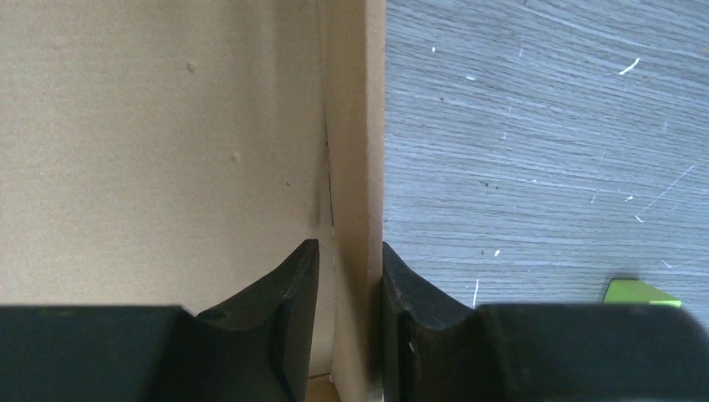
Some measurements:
lens-to-green block located at (629, 291) distance: 212 mm
left/right shift for the green block located at (629, 291): right by 168 mm
